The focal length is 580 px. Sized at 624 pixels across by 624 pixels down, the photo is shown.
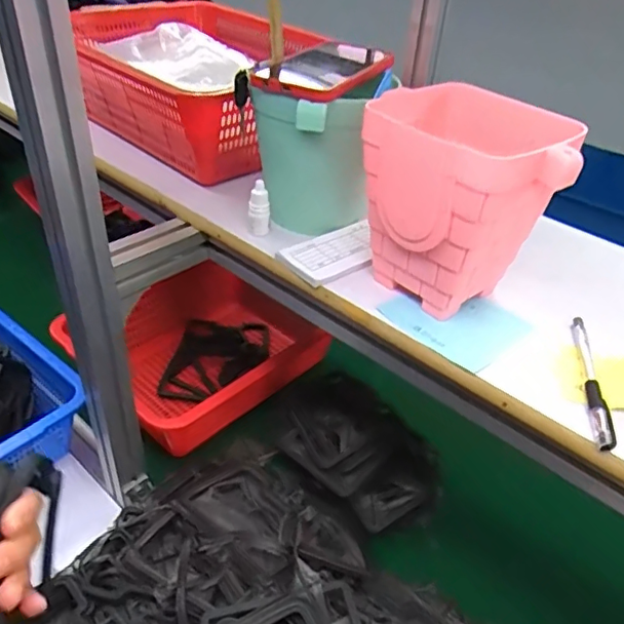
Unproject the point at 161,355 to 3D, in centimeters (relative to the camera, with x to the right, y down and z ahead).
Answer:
(-26.3, 7.6, 102.0)

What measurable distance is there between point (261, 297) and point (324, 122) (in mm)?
623

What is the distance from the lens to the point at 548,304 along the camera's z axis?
0.572 m

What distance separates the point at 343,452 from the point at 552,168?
457 millimetres

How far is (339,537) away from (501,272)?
0.357m

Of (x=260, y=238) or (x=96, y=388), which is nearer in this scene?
(x=260, y=238)

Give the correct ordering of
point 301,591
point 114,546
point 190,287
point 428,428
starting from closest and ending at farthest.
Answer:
1. point 301,591
2. point 114,546
3. point 190,287
4. point 428,428

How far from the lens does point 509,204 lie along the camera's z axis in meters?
0.427

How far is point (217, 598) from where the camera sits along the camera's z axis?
60.0 cm

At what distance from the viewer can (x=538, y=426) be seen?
0.420m

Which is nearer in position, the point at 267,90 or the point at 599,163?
the point at 267,90

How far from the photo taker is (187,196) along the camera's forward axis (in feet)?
2.315

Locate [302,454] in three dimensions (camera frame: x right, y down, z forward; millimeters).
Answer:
(-13, 192, 785)

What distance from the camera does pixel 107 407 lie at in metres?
0.711

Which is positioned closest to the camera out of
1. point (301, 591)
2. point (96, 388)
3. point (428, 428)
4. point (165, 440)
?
point (301, 591)

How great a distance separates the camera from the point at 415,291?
0.503 meters

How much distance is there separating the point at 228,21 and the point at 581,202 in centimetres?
192.8

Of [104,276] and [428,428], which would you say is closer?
[104,276]

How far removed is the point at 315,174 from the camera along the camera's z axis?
1.855 ft

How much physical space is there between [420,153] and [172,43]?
0.551 meters

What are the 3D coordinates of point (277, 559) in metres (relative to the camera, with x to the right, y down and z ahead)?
(-0.036, 0.258, 0.607)

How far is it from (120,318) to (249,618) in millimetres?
318

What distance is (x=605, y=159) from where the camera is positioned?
232.7 centimetres
